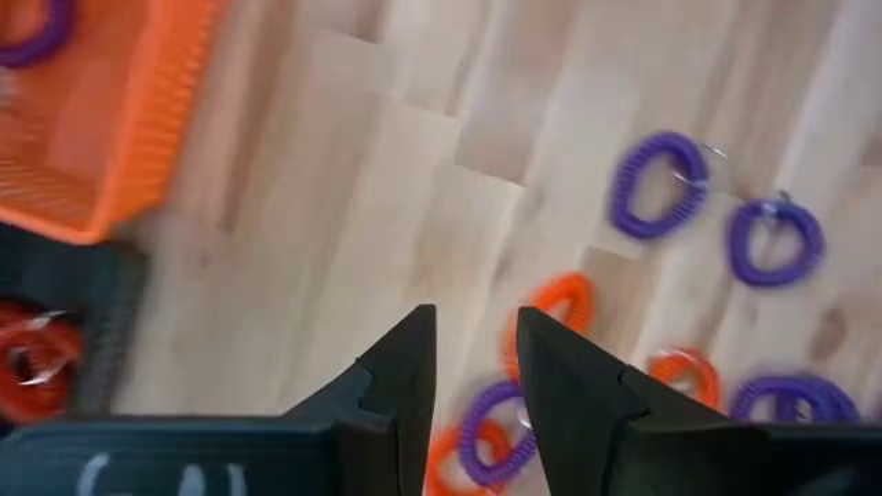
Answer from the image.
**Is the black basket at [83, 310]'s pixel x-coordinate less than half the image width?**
yes

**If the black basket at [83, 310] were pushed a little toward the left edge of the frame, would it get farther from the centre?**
yes

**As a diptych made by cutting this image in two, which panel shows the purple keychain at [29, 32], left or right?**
left

